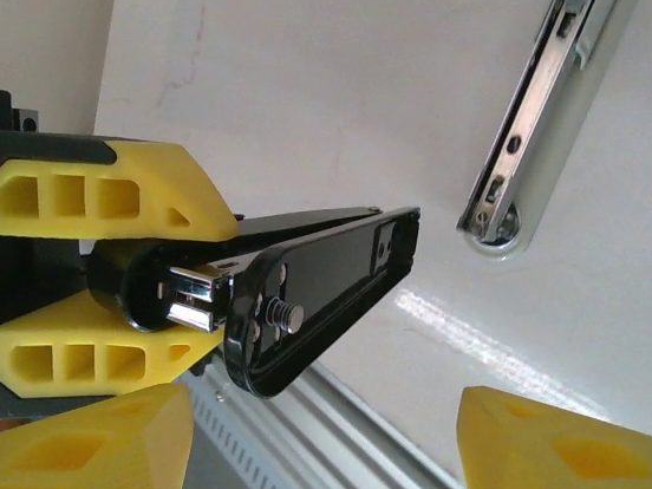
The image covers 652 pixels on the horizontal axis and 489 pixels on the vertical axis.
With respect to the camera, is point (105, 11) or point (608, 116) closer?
point (608, 116)

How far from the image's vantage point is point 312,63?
1.110ft

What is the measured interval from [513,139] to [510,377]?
0.416ft

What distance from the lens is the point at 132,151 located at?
118 millimetres

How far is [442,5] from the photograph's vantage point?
27.0cm

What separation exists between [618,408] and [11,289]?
259 mm

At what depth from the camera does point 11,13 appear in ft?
1.77

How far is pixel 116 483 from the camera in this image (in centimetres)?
6.2

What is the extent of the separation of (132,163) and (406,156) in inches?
7.97

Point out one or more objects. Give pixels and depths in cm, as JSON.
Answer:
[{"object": "silver bar", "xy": [534, 124], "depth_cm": 21.1}]

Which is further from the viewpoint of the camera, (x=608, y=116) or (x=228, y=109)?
(x=228, y=109)

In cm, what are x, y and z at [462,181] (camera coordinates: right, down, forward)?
(7.8, -3.6, 26.7)

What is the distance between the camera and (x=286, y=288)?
4.69 inches

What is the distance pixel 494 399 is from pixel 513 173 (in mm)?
160

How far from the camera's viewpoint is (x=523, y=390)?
0.25 meters

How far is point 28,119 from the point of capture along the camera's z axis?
16.3 cm

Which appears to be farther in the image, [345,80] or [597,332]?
[345,80]

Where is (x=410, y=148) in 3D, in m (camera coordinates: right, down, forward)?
(0.052, -0.060, 0.289)
